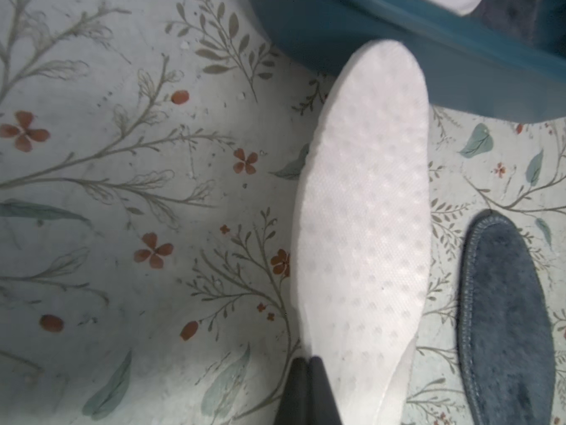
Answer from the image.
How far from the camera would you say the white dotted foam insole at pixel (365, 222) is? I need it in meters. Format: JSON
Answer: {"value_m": 0.100}
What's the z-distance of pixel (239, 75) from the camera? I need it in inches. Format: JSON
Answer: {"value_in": 5.4}
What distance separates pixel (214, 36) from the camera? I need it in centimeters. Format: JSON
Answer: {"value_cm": 13.4}
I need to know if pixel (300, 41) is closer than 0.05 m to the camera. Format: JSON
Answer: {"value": false}
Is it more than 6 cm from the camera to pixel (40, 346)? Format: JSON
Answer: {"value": true}
